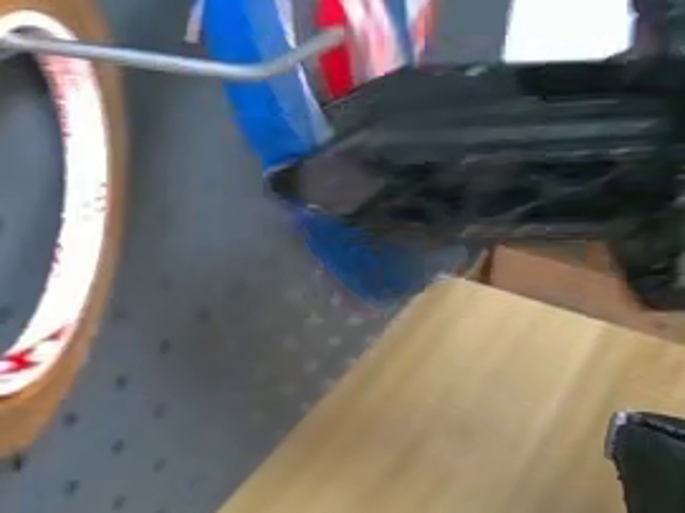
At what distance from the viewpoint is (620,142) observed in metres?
0.190

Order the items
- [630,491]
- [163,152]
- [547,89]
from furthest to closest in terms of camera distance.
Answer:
1. [163,152]
2. [547,89]
3. [630,491]

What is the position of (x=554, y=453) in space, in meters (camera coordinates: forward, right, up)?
(0.469, 0.097, -0.092)

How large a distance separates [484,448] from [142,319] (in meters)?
0.217

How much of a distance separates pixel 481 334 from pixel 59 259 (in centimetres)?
34.9

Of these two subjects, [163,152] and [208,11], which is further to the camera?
[163,152]

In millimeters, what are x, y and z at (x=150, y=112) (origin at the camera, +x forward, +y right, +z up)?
(281, -54, 40)

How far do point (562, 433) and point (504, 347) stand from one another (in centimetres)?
7.5

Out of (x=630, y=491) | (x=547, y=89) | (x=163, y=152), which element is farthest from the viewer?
(x=163, y=152)

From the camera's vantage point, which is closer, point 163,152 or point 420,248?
point 420,248

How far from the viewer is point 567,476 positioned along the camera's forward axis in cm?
45.4

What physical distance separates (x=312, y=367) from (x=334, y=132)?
0.269 metres

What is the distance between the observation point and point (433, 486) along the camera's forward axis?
43.8 cm

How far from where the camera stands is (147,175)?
11.31 inches

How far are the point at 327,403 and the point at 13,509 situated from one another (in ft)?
0.759

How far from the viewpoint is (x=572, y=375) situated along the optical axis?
0.531 m

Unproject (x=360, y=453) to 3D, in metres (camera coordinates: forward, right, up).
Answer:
(0.452, 0.008, -0.090)

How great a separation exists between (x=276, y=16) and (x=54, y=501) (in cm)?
16.0

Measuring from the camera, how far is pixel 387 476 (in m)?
0.440

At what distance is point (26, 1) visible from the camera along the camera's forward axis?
0.649ft

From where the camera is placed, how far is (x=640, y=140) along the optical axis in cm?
19.0

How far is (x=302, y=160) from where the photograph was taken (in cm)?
19.6
